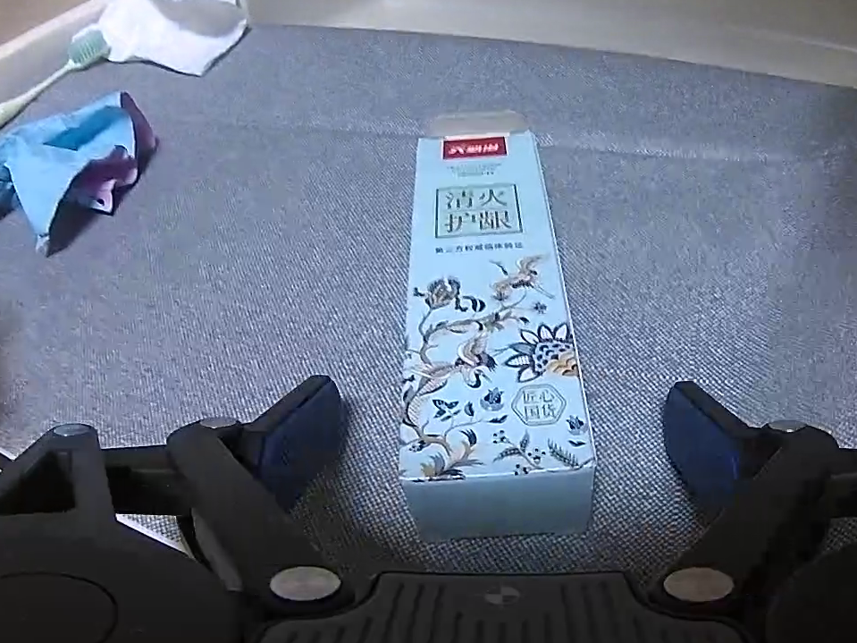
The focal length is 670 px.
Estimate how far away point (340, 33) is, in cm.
36.1
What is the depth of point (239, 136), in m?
0.29
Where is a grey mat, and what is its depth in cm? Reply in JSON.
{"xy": [735, 217], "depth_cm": 22.0}
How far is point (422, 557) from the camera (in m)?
0.12
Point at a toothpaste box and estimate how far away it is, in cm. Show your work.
Pixel: (493, 324)
Edge pixels: (406, 329), (570, 323)
Size in pixels = sqrt((570 - 406)**2 + (329 - 323)**2) = 164 px
Real size ~ 3.5 cm
Depth = focal length * real size / size in pixels = 670 * 3.5 / 164 = 14.3 cm
